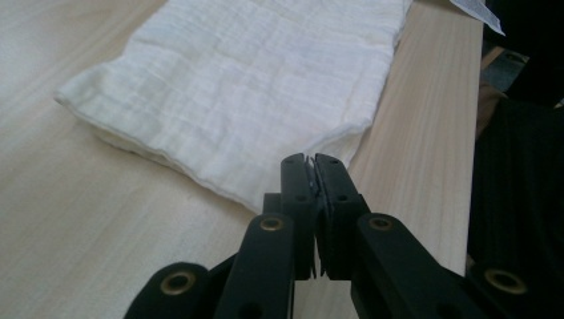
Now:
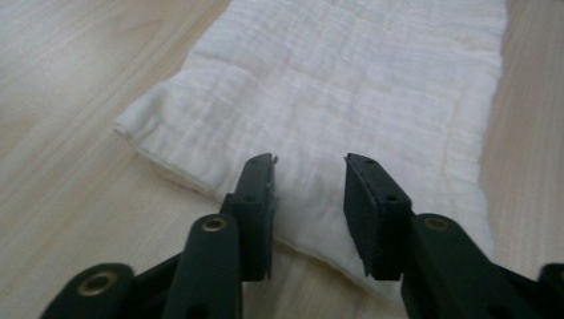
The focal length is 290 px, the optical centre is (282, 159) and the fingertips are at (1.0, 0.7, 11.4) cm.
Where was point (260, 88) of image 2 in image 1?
[191, 68]
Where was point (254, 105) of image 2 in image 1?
[185, 81]
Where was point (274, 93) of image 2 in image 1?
[203, 72]
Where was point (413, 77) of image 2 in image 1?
[323, 64]
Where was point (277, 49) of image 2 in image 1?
[207, 38]
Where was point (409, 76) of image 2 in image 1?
[319, 63]
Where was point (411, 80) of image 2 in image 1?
[321, 66]
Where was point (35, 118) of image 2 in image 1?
out of view
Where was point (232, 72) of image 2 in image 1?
[166, 54]
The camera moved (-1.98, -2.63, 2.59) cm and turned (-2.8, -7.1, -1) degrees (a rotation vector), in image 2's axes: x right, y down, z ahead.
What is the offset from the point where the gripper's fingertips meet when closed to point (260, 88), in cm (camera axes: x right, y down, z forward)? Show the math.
Match in image 1: (191, 68)
Lens distortion: small
Without the rotation = (191, 68) rotated by (2.8, 7.1, 1) degrees = (230, 54)
Disparity in y = 54 − 88 = -34 px
Pixels from centre = 54 − 159 = -105 px
Depth = (focal length × move down − pixels from centre × move ahead) / disparity = (290 × (-2.63) − (-105) × 2.59) / (-34) = (-762.7 − (-271.95)) / (-34) = -490.75 / (-34) = 14.4 cm
Right of the camera = (x − centre x) × depth / focal length = (260 − 282) × 14.4 / 290 = -1.1 cm
Down from the camera = (y − centre y) × depth / focal length = (88 − 159) × 14.4 / 290 = -3.5 cm
Offset = (right, down, depth) − fingertips = (-1.1, -3.5, 14.4) − (1.0, 0.7, 11.4) = (-2.1, -4.2, 3.0) cm
Between the fingers? no
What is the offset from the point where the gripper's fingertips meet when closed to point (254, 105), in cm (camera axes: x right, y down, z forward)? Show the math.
Match in image 1: (185, 81)
Lens distortion: small
Without the rotation = (185, 81) rotated by (2.8, 7.1, 1) degrees = (224, 67)
Disparity in y = 67 − 105 = -38 px
Pixels from centre = 67 − 159 = -92 px
Depth = (focal length × move down − pixels from centre × move ahead) / disparity = (290 × (-2.63) − (-92) × 2.59) / (-38) = (-762.7 − (-238.28)) / (-38) = -524.42 / (-38) = 13.8 cm
Right of the camera = (x − centre x) × depth / focal length = (254 − 282) × 13.8 / 290 = -1.3 cm
Down from the camera = (y − centre y) × depth / focal length = (105 − 159) × 13.8 / 290 = -2.6 cm
Offset = (right, down, depth) − fingertips = (-1.3, -2.6, 13.8) − (1.0, 0.7, 11.4) = (-2.3, -3.3, 2.4) cm
Between the fingers? no
